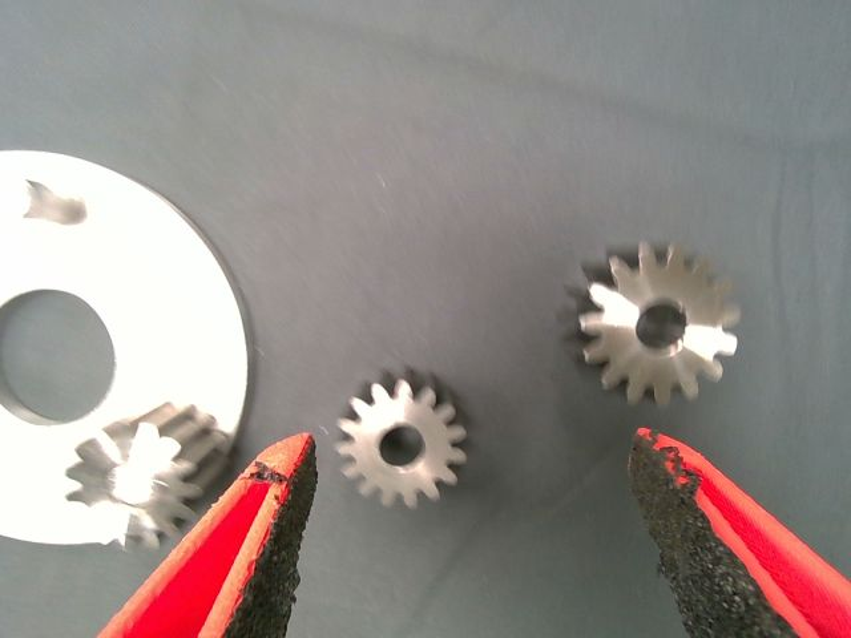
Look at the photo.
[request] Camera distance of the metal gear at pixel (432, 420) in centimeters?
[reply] Approx. 16.0 centimetres.
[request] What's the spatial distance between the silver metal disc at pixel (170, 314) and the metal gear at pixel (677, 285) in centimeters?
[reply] Approx. 16.2 centimetres.
